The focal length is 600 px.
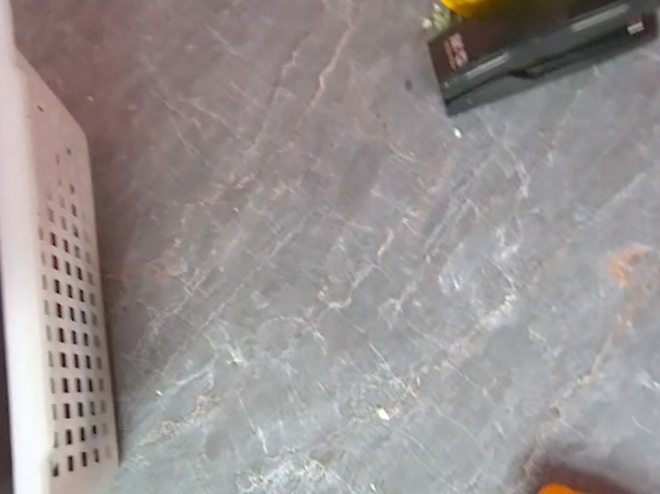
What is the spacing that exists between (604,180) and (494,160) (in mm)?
51

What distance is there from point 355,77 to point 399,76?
2.3cm

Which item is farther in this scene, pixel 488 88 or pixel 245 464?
pixel 245 464

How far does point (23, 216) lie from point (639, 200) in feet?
0.860

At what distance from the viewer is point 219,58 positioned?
1.130ft

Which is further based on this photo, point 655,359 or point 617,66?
point 617,66

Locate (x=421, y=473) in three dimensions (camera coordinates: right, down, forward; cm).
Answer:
(4.4, 10.1, 28.1)

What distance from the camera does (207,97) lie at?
1.125 ft

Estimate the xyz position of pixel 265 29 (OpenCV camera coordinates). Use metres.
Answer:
(-0.035, -0.112, 0.339)

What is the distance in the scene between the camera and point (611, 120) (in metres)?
0.281

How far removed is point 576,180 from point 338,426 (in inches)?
6.27

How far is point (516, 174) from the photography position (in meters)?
0.289

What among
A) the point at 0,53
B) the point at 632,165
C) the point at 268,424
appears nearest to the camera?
the point at 0,53

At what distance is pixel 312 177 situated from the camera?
12.54 inches

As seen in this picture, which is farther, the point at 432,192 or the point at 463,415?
the point at 432,192

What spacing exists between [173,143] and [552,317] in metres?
0.220

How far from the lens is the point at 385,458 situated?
287 mm

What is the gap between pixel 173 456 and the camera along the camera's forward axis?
1.039ft

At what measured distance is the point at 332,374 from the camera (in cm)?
30.0

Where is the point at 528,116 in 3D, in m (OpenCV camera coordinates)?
(0.097, -0.059, 0.292)

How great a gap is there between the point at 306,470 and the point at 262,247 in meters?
0.109

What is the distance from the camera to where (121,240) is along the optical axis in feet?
1.129

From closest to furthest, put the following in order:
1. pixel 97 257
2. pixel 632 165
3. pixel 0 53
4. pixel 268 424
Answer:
1. pixel 0 53
2. pixel 632 165
3. pixel 268 424
4. pixel 97 257
